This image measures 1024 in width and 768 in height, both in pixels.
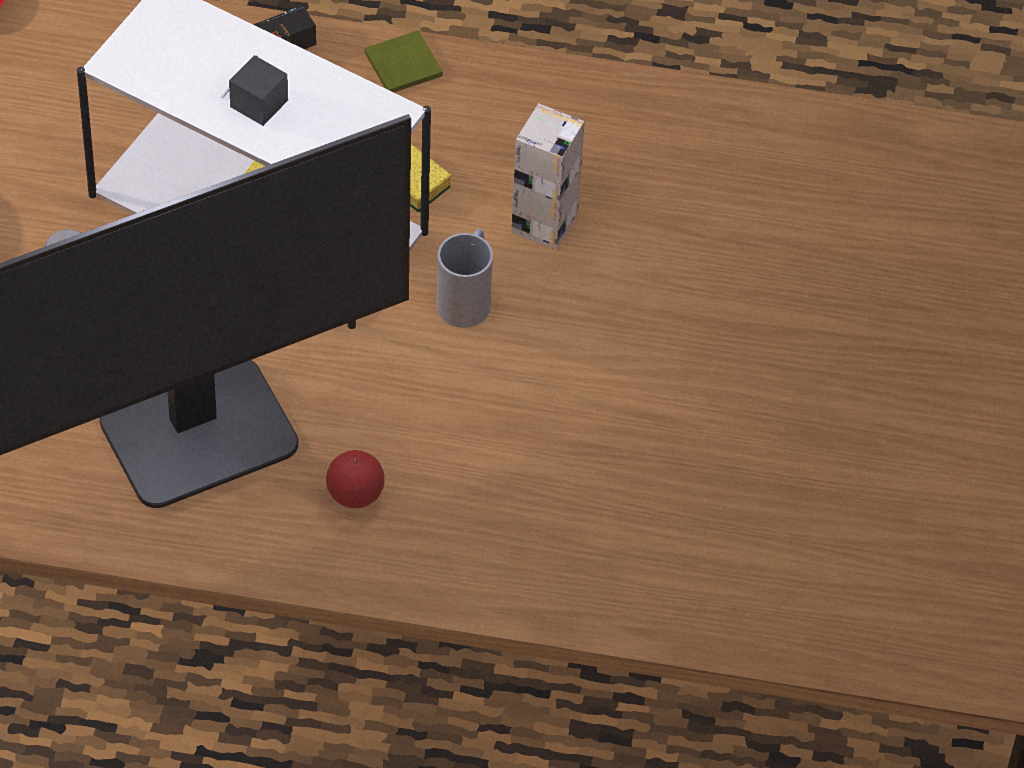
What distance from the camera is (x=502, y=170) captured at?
17.019 ft

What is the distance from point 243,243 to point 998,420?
1.031 m

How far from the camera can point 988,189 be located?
519.4 centimetres

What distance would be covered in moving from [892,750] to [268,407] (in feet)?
3.616

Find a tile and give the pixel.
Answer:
(403, 62)

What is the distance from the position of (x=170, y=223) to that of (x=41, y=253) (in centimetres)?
16.4

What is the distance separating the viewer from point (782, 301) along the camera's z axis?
5074mm

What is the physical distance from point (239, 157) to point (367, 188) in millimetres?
538

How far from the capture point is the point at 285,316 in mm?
4803

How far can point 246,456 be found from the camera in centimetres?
489.2

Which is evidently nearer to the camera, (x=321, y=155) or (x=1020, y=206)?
(x=321, y=155)

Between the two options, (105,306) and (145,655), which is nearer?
(105,306)

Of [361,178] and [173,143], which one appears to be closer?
[361,178]

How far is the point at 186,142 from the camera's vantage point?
17.013 feet

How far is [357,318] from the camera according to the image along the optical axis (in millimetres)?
4882

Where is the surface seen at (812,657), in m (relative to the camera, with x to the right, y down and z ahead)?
(0.371, 0.338, 4.755)

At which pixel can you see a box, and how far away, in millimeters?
[547, 176], 4995 millimeters

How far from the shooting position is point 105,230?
14.751 ft

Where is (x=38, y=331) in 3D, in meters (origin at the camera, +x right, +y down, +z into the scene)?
(-0.564, -0.063, 4.586)
